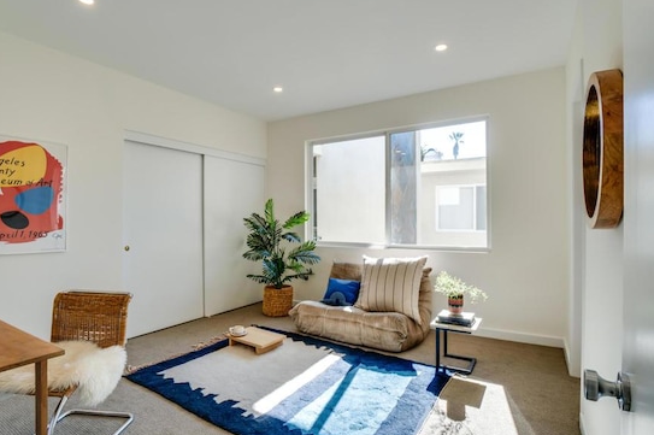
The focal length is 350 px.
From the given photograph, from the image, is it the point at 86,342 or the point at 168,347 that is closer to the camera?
the point at 86,342

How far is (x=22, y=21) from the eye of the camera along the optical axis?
262 centimetres

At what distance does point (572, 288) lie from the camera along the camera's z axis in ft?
9.26

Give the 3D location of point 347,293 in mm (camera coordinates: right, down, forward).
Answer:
(230, 865, 3989)

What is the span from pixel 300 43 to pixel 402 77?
124 cm

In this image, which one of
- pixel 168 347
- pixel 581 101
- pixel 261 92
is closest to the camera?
pixel 581 101

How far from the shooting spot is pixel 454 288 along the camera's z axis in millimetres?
2999

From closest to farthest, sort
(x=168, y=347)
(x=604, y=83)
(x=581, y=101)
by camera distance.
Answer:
(x=604, y=83)
(x=581, y=101)
(x=168, y=347)

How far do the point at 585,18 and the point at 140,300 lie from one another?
4409mm

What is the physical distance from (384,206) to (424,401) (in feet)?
8.28

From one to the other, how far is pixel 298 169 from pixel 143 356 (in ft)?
9.92

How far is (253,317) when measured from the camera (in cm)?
450

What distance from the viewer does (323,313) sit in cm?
366

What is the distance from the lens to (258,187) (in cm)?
530

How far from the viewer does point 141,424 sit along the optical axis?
2.11 meters

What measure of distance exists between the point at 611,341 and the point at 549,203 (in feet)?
7.92

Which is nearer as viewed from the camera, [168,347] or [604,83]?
[604,83]

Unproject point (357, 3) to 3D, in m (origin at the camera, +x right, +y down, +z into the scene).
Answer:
(0.20, -1.47, 2.45)

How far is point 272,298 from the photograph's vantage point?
452cm

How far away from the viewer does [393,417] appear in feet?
7.21

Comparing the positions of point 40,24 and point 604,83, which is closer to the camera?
point 604,83

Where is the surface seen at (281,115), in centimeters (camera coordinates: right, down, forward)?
(-66, -146, 503)

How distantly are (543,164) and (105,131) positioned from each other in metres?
4.33
